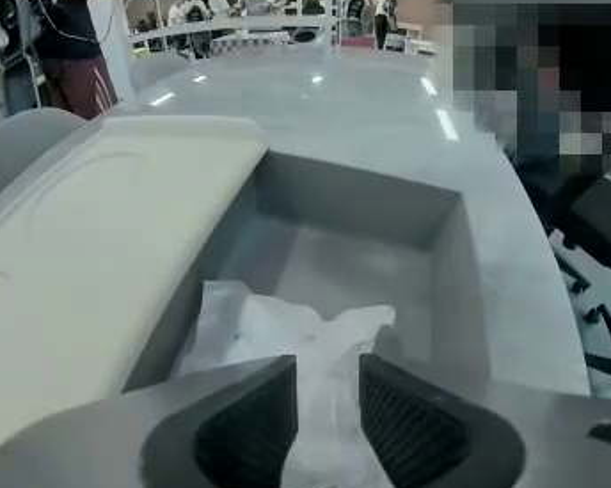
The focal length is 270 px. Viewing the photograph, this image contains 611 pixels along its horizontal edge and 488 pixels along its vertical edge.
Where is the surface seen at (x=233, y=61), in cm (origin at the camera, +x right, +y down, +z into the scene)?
(-20.7, -50.3, 64.2)

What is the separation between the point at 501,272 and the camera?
0.551 ft

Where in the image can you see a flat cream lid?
(70, 263)

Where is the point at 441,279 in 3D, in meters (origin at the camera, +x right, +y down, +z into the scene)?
(0.079, 0.022, 0.145)

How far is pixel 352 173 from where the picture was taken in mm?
154

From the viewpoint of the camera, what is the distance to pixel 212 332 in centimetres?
12.7

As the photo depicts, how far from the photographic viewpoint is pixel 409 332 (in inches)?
5.61

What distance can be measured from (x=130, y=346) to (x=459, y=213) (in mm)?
164

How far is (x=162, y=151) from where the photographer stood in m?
0.148

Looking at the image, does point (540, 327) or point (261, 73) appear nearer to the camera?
point (540, 327)

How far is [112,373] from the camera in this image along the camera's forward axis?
0.072 m

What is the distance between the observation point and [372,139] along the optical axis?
0.300m

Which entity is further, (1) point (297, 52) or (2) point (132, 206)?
(1) point (297, 52)

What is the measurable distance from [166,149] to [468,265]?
0.179 meters

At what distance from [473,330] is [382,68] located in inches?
26.75

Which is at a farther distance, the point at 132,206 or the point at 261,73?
the point at 261,73

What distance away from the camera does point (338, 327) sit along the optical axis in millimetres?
127

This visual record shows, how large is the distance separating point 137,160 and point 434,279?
196 mm
